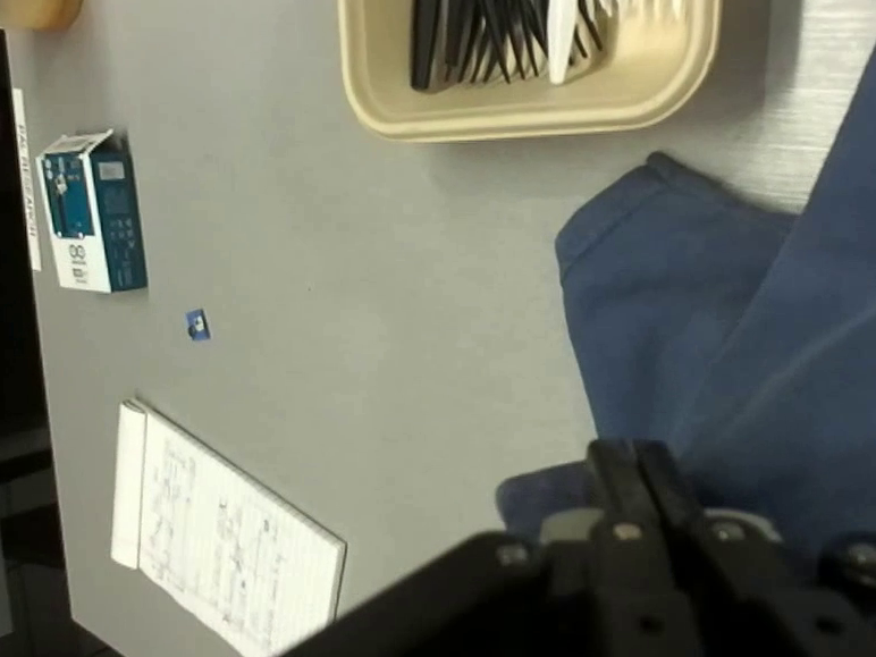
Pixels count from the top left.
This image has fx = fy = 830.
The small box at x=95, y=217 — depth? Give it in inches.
19.8 inches

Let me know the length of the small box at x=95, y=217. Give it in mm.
97 millimetres

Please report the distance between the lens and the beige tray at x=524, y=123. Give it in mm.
284 millimetres

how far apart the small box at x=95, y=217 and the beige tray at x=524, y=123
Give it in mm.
328 millimetres

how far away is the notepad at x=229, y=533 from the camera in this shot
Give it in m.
0.531 metres

